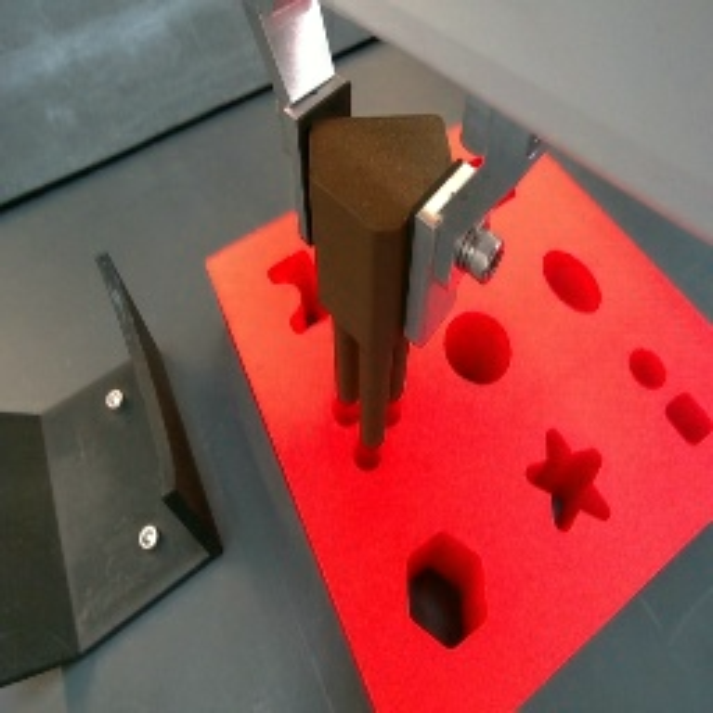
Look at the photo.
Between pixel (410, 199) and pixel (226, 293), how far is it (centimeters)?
About 16.1 cm.
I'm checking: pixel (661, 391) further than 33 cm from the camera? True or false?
False.
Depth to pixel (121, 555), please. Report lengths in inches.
About 9.1 in.
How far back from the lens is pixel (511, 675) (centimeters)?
About 16.6 cm.
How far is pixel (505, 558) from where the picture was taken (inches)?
About 7.3 in.
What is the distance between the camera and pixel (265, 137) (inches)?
About 15.1 in.
